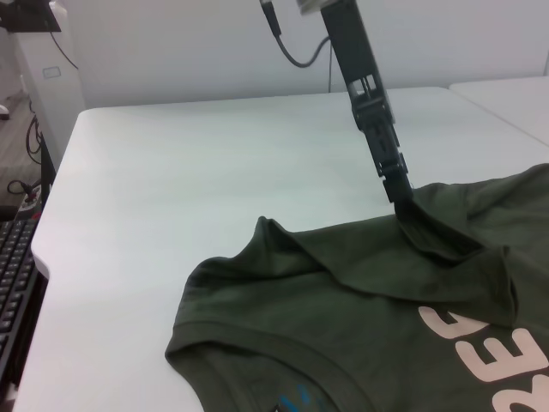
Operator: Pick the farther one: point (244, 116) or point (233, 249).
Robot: Point (244, 116).
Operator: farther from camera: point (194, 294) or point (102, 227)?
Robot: Point (102, 227).
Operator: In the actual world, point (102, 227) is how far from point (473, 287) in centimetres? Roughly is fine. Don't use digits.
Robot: Thirty-three centimetres.
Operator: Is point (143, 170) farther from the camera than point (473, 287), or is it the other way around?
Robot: Point (143, 170).
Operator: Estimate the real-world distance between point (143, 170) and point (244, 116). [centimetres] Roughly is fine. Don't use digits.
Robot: Twenty-two centimetres.
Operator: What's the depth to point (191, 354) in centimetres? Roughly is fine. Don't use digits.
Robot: Thirty-four centimetres.
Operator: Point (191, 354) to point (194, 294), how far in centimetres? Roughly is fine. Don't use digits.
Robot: Six centimetres.
